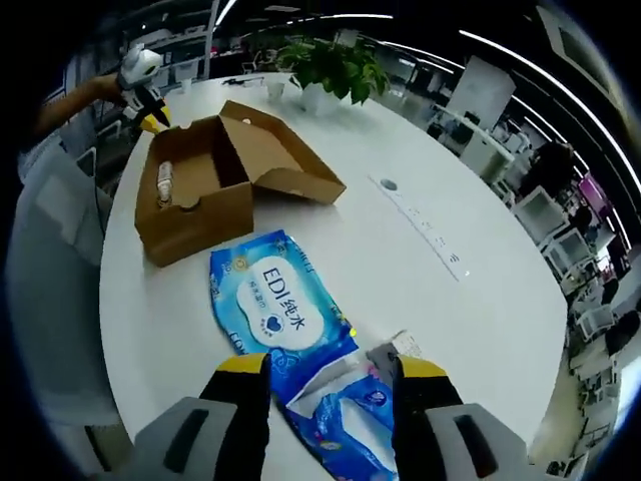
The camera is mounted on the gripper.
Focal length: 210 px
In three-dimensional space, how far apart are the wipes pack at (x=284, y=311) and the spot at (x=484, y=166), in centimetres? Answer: ~310.7cm
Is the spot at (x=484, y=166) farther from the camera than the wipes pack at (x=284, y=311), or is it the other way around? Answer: the spot at (x=484, y=166)
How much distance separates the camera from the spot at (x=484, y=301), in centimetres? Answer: ~32.2cm
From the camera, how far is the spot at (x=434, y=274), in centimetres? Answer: ~32.8cm
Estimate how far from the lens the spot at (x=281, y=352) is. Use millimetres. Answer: ~191mm
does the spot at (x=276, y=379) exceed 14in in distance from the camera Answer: no
